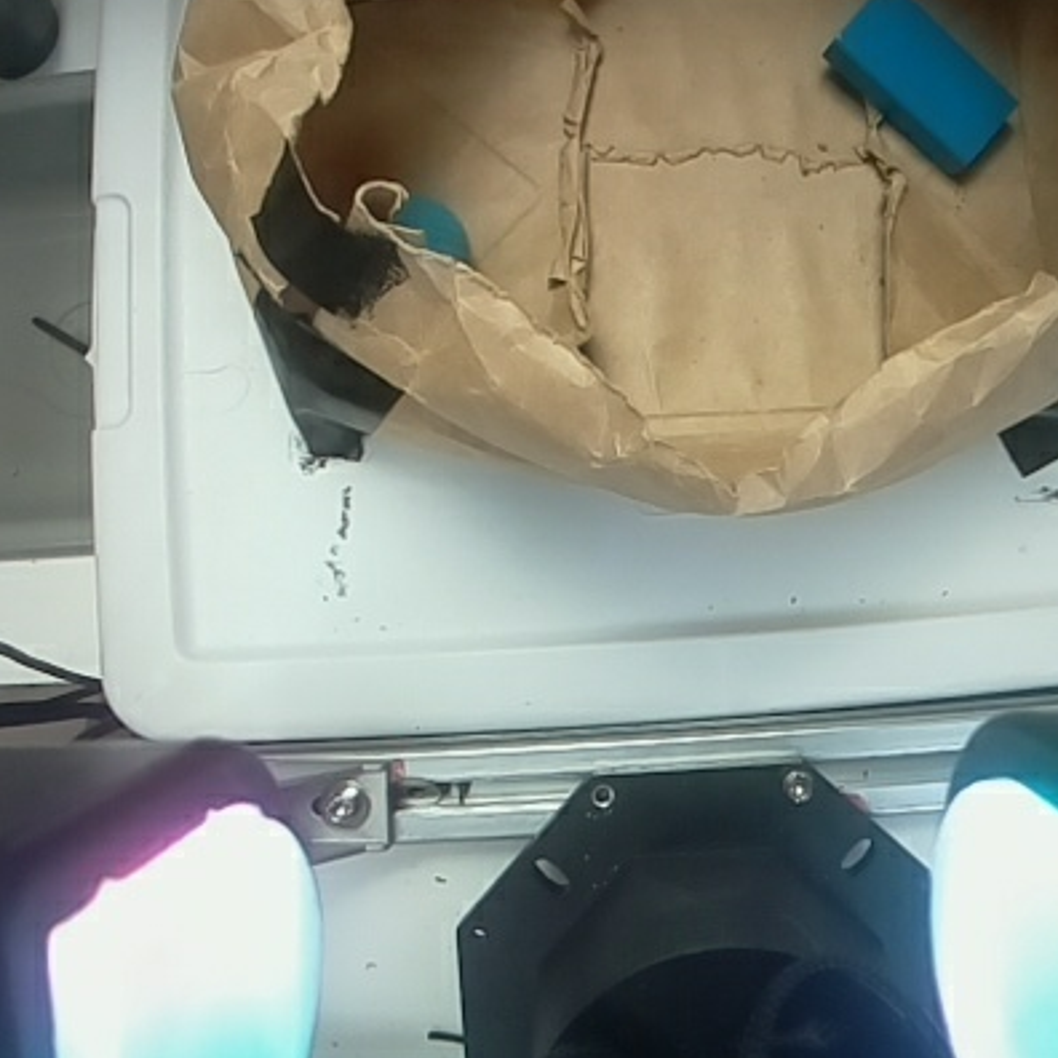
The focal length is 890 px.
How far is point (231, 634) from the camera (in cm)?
31.2
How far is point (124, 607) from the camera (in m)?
0.314
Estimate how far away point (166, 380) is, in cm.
32.2
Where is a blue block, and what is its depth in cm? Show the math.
Location: (933, 92)
Edges: (855, 18), (989, 144)
Apparent span = sqrt((989 - 855)**2 + (144 - 18)**2) = 184 px
Real span ~ 6.2 cm
Distance from the camera = focal length * real span / apparent span = 890 * 6.2 / 184 = 30.0 cm
